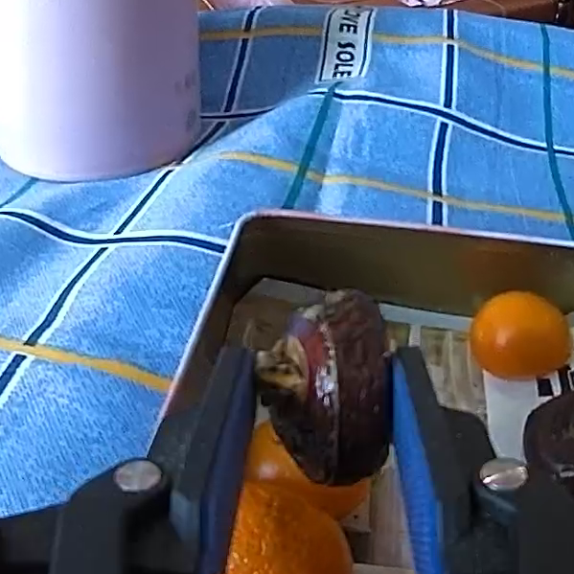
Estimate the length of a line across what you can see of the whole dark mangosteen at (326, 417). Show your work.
Physical size ≈ 3.9 cm
Opposite edges: (320, 299), (331, 486)
Size in the image = √((331 - 320)² + (486 - 299)²) = 187 px
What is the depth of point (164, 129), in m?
0.330
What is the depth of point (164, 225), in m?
0.274
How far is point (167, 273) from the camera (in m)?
0.245
